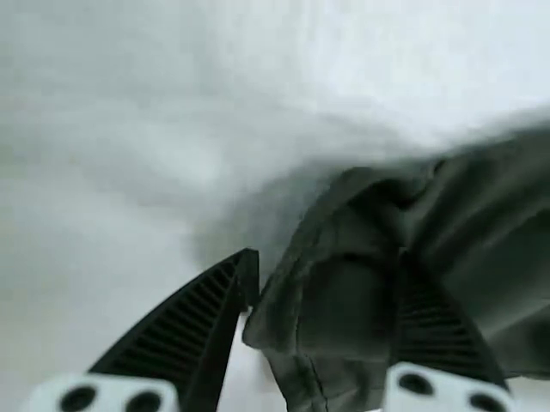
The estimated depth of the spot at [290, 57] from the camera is 3.7 inches.
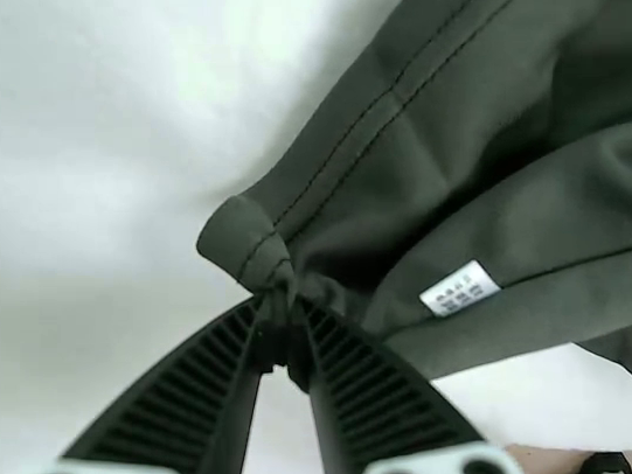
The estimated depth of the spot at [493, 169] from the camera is 6.1 inches.
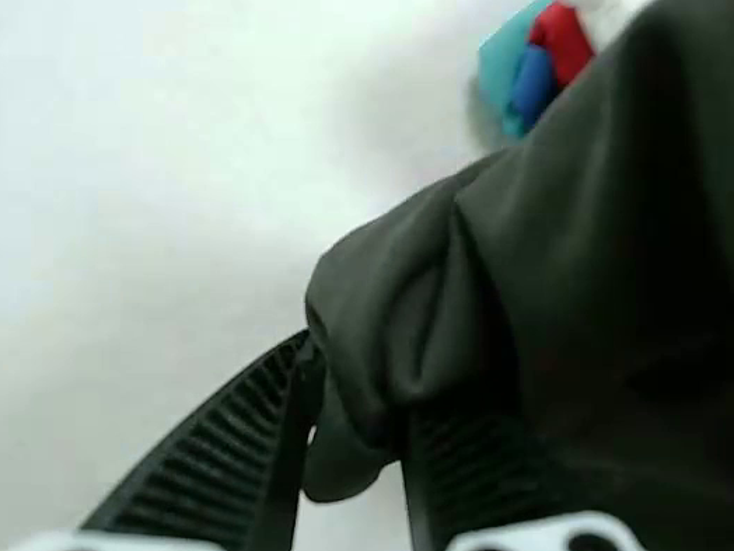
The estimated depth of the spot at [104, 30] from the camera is 11.1 inches.
